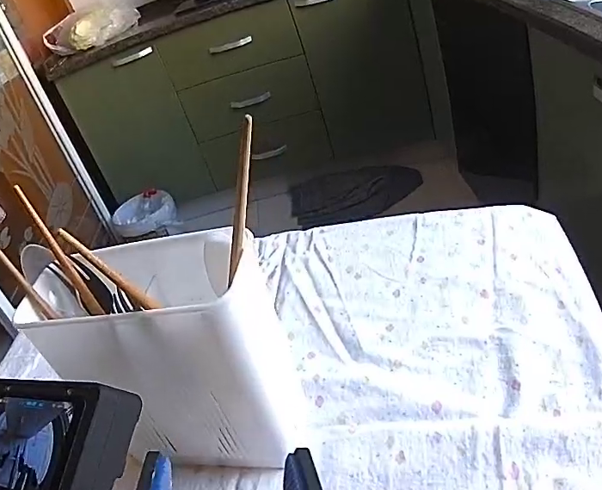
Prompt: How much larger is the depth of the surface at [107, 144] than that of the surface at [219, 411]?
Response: around 5.3 ft

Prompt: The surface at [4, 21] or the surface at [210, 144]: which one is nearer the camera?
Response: the surface at [4, 21]

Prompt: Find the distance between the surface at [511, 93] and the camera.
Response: around 3.7 ft

